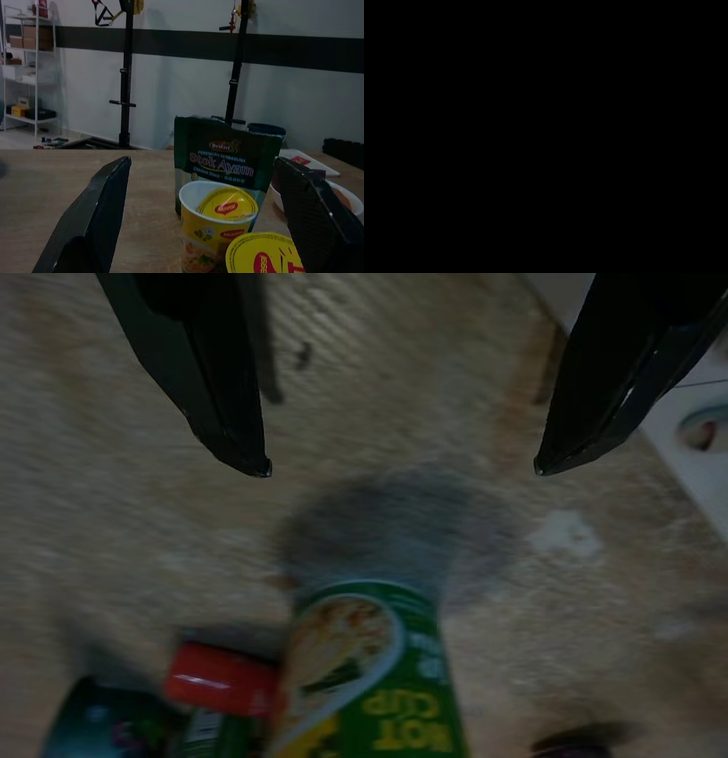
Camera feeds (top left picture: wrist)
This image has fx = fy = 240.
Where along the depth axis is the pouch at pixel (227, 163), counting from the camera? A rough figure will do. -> Approx. 14 in
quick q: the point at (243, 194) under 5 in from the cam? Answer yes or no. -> No
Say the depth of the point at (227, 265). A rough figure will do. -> Approx. 8 in
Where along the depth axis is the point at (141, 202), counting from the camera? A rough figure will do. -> Approx. 16 in
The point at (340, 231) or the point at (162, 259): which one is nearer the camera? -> The point at (340, 231)
